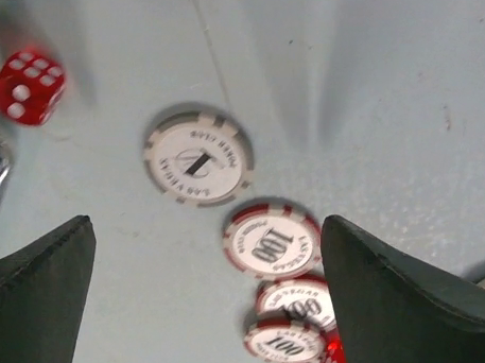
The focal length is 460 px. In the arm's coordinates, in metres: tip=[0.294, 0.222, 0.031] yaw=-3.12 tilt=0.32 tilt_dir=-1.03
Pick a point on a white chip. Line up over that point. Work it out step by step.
White chip: at (198, 154)
Spot straight below the gripper: (217, 180)
Offset right in the image ≈ -0.006 m
Offset up in the image ≈ 0.011 m
Image right, in the arm's axes = (cos(yaw), sin(yaw)) = (cos(-3.12), sin(-3.12)) = (-1.000, -0.022)
Image up, in the arm's axes = (-sin(yaw), cos(yaw)) = (0.022, -1.000)
Move = offset right × image right + offset up × image up = -0.006 × (-1.000, -0.022) + 0.011 × (0.022, -1.000) = (0.006, -0.011) m
Goal = tip + move = (0.294, 0.222) + (0.006, -0.011) = (0.300, 0.211) m
Length of the move = √(0.006² + (-0.011)²) = 0.013 m
Lined up before the move (within 0.02 m)? 0.013 < 0.02, so yes
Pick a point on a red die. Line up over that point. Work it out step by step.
Red die: at (30, 80)
Spot straight below the gripper: (217, 180)
Offset right in the image ≈ -0.055 m
Offset up in the image ≈ 0.044 m
Image right, in the arm's axes = (cos(yaw), sin(yaw)) = (cos(-3.12), sin(-3.12)) = (-1.000, -0.022)
Image up, in the arm's axes = (-sin(yaw), cos(yaw)) = (0.022, -1.000)
Move = offset right × image right + offset up × image up = -0.055 × (-1.000, -0.022) + 0.044 × (0.022, -1.000) = (0.056, -0.043) m
Goal = tip + move = (0.294, 0.222) + (0.056, -0.043) = (0.350, 0.179) m
Length of the move = √(0.056² + (-0.043)²) = 0.071 m
Lined up before the move (within 0.02 m)? 0.071 ≥ 0.02, so no
